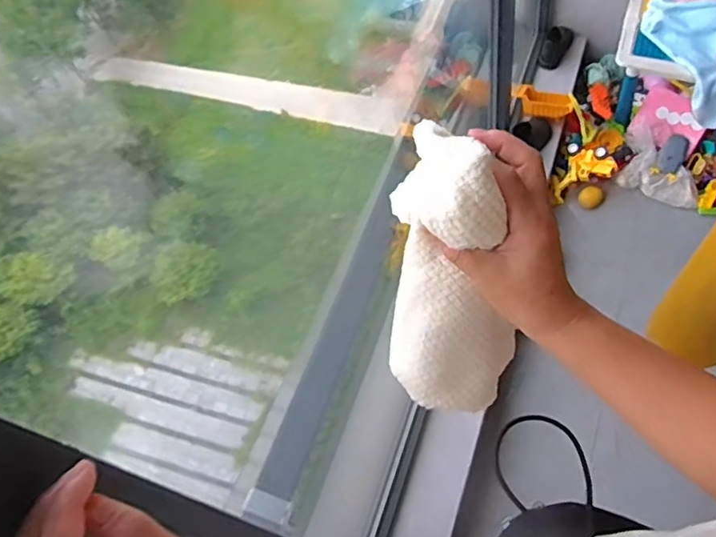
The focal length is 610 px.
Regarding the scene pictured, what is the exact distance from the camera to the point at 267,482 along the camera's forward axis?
1276 millimetres

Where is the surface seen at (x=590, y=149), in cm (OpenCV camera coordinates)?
(69.9, -35.7, 172.7)

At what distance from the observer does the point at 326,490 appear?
52.52 inches

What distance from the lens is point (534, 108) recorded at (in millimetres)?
1760

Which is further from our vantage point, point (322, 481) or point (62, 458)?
point (322, 481)

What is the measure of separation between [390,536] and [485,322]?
100.8 centimetres

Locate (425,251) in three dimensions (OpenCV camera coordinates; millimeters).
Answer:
(50, -12, 432)

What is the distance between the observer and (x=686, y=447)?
1.274 ft

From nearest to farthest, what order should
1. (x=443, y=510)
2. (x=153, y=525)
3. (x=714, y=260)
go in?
(x=153, y=525) → (x=714, y=260) → (x=443, y=510)

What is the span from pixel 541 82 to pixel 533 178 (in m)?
1.726

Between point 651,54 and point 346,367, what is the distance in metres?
1.201

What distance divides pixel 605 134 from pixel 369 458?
120.9 centimetres

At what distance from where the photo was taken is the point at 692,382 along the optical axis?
15.05 inches

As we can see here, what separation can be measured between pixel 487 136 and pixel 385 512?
110.2 cm

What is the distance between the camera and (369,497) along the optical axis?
1.352 meters

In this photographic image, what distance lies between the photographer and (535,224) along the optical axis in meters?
0.390

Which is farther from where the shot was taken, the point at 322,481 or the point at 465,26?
the point at 465,26

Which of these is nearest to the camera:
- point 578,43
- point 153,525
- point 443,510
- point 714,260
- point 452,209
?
point 153,525

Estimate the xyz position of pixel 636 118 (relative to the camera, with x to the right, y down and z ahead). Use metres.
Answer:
(0.854, -0.461, 1.746)

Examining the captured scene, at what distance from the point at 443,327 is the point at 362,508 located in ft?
3.309

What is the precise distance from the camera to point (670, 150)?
5.530 feet

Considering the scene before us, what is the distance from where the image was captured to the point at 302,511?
128.9 centimetres

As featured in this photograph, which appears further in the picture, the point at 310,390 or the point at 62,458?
the point at 310,390
